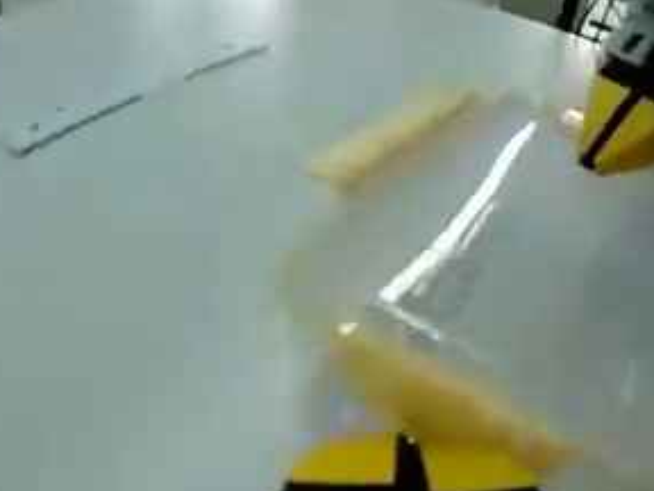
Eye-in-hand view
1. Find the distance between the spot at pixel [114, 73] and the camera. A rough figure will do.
Around 44 centimeters.
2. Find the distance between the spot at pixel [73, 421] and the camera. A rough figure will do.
Around 18 centimeters.
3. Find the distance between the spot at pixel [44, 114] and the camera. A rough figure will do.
Around 37 centimeters.
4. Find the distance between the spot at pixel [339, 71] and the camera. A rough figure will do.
Around 45 centimeters.
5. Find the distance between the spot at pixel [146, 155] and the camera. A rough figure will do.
Around 33 centimeters.
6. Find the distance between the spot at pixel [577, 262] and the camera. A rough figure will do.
Around 25 centimeters.
